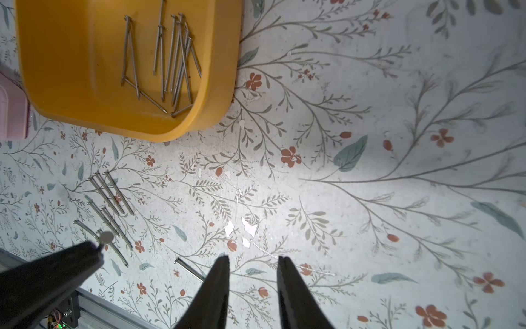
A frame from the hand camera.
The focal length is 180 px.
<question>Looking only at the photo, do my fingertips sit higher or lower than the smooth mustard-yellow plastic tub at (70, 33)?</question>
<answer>Lower</answer>
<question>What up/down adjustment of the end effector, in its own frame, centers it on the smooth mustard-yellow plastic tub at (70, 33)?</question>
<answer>Up: 11.7cm</answer>
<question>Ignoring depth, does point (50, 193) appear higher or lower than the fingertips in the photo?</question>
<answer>Higher</answer>
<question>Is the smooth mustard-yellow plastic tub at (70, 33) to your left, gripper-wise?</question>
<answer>Yes</answer>
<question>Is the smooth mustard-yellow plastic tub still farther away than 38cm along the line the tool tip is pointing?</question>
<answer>No</answer>
